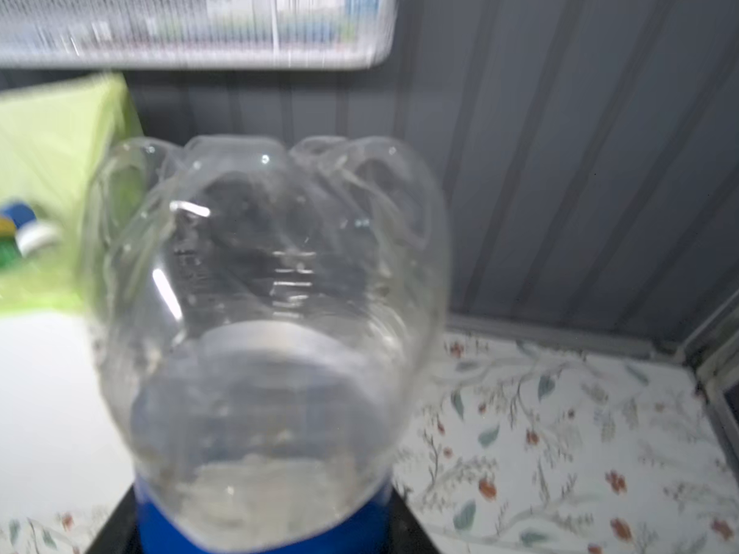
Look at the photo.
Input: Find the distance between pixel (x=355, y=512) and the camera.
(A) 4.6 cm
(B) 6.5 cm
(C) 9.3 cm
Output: B
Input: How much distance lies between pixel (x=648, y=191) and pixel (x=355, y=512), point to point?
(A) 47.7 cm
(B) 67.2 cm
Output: A
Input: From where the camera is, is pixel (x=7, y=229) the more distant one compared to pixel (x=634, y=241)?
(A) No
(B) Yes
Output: A
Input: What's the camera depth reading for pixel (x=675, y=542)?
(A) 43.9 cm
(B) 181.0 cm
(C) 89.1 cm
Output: A
